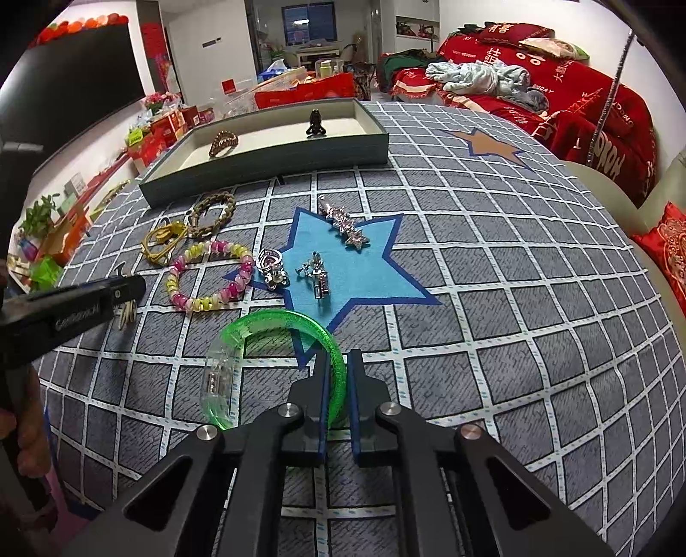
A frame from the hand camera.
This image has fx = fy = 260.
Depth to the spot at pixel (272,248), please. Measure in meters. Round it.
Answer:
About 0.19m.
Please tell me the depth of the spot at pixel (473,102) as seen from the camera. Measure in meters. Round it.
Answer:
Estimated at 0.98m.
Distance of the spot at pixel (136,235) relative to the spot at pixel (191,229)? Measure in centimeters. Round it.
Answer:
roughly 9cm
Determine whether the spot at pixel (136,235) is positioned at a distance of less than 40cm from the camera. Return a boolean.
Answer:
true
